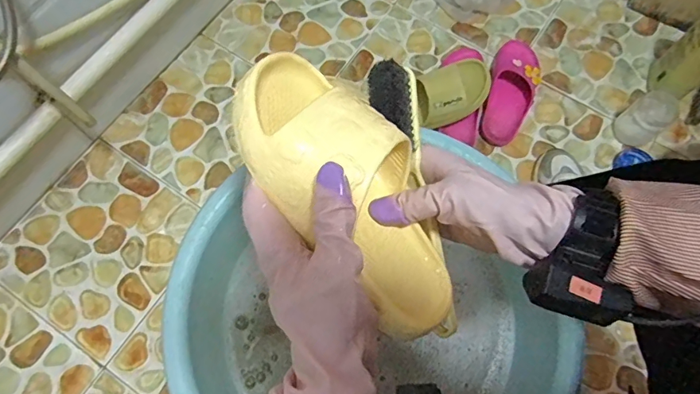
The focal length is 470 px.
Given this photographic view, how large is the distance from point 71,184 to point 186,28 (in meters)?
0.389

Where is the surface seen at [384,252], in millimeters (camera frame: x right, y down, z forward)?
(27, 43, 358)

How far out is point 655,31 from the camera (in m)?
0.975

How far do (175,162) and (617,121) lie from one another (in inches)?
33.30

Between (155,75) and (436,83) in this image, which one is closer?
(436,83)

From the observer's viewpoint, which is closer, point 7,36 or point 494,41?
point 7,36

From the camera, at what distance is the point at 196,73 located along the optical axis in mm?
948

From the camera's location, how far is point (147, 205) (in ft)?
2.820

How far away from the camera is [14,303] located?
79.6 cm

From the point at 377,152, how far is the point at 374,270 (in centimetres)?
9.0

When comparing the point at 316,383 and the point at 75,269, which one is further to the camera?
the point at 75,269

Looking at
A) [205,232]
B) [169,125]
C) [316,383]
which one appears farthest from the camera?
[169,125]

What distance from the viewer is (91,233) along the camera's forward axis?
0.842 meters

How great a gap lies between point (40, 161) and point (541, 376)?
2.889ft

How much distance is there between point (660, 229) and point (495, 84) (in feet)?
2.057

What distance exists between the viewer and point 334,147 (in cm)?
31.1

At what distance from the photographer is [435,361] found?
22.59 inches

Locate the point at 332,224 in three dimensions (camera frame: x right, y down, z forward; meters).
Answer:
(-0.010, 0.017, 0.285)

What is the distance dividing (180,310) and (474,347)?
0.353 meters

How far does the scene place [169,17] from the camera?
0.945 metres

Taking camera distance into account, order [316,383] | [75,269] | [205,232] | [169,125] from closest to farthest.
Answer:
1. [316,383]
2. [205,232]
3. [75,269]
4. [169,125]

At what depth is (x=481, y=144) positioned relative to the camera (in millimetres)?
888

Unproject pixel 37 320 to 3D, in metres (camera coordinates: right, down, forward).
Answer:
(-0.530, 0.210, 0.790)
